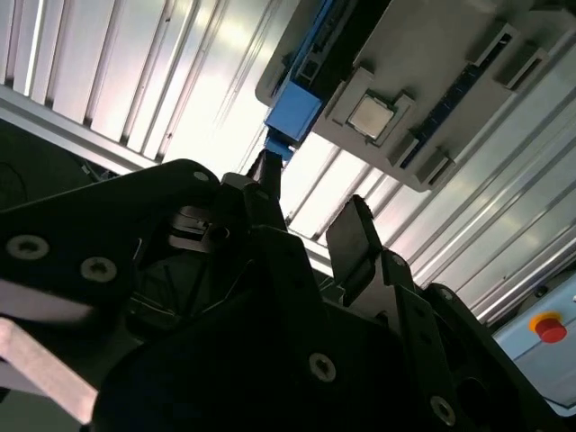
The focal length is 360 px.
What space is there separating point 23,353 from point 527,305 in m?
0.514

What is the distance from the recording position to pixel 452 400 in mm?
73

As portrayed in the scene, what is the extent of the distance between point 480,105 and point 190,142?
28.9 cm

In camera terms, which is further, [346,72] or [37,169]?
[37,169]

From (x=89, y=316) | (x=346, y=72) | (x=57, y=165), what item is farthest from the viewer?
(x=57, y=165)

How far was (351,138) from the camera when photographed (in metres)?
0.355

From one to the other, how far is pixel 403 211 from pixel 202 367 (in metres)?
0.375

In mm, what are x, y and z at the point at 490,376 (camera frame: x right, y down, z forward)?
(55, 44, 95)

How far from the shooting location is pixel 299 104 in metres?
0.191

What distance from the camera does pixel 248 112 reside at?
0.356 meters

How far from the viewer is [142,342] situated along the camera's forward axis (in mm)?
70

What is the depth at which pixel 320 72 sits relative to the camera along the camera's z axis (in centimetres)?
18.6

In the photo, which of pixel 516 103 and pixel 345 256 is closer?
pixel 345 256

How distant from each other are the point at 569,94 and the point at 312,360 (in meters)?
0.397

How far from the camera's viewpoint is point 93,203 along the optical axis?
82mm

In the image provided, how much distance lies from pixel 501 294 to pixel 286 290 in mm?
483

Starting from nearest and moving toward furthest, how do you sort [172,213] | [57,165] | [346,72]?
1. [172,213]
2. [346,72]
3. [57,165]

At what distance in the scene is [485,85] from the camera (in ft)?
1.058

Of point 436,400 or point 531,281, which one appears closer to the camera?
point 436,400

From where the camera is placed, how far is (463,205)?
0.399m

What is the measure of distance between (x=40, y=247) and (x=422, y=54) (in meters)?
0.331

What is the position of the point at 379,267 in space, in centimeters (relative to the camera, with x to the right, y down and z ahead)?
(3.1, 1.8, 11.9)

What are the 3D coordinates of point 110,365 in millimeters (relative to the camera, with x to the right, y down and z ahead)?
(-32, 28, 64)
